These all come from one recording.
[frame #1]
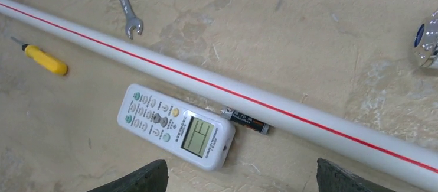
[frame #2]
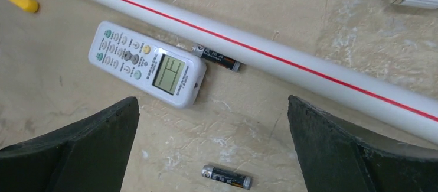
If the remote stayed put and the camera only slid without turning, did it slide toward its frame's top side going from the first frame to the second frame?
No.
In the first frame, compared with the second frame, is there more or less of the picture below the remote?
Less.
